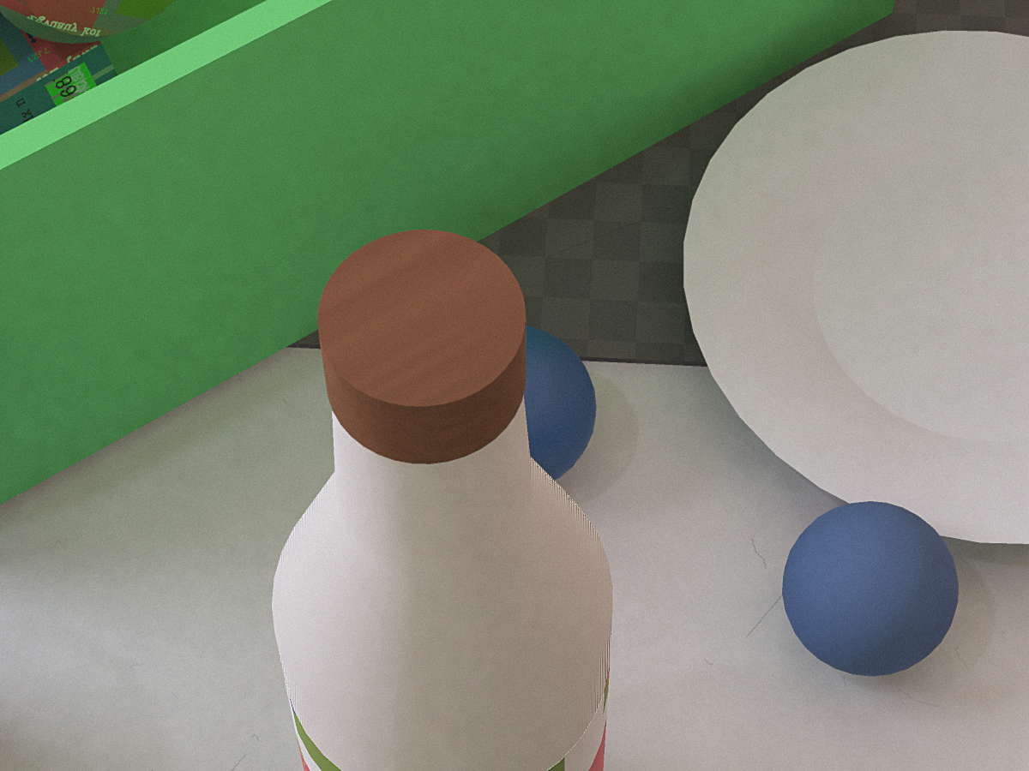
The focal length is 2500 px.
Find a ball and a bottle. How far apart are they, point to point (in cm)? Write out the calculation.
Ball: at (870, 588), depth ~ 55.1 cm
Bottle: at (439, 537), depth ~ 38.7 cm
Offset across the image ~ 9.2 cm
Depth offset = 55.1 - 38.7 = 16.4 cm
Total distance = sqrt(offset across the image**2 + depth offset**2) = sqrt(9.2**2 + 16.4**2) = 18.8 cm
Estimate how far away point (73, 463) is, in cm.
60.8
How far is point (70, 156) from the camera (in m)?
0.516
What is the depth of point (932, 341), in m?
0.620
